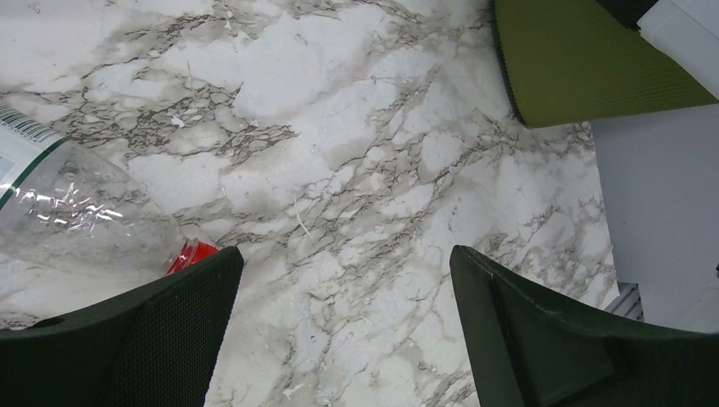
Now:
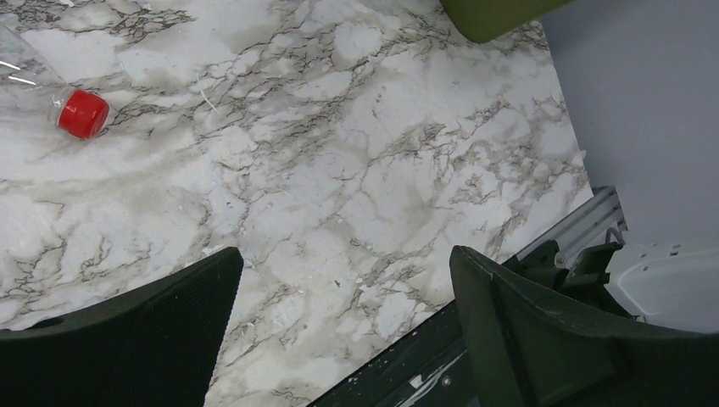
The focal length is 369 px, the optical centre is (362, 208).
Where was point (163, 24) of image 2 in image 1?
[267, 141]
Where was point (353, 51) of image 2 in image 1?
[437, 161]
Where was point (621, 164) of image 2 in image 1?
[647, 266]
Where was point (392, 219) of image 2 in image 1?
[456, 337]
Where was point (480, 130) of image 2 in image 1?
[535, 236]
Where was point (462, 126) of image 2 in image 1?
[521, 234]
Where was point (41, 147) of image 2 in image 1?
hidden
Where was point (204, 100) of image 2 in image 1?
[299, 224]
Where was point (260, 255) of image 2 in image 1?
[337, 391]
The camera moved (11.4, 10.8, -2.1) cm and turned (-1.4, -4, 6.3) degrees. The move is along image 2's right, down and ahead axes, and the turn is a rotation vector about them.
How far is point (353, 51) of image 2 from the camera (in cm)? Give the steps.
In image 1: (437, 161)
Lens distortion: small
Without the rotation = (437, 161) rotated by (1.4, 4, -6.3) degrees = (458, 141)
Shift in x = 458 - 353 = 105 px
Pixels from centre = 458 - 362 = 96 px
Depth = (focal length × move right - pixels from centre × move ahead) / shift = (369 × 11.4 - 96 × (-2.1)) / 105 = (4206.6 - (-201.6)) / 105 = 4408.2 / 105 = 42.0 cm
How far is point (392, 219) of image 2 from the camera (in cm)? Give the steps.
In image 1: (456, 337)
Lens distortion: small
Without the rotation = (456, 337) rotated by (1.4, 4, -6.3) degrees = (496, 317)
Shift in x = 496 - 392 = 104 px
Pixels from centre = 496 - 362 = 134 px
Depth = (focal length × move right - pixels from centre × move ahead) / shift = (369 × 11.4 - 134 × (-2.1)) / 104 = (4206.6 - (-281.4)) / 104 = 4488 / 104 = 43.2 cm
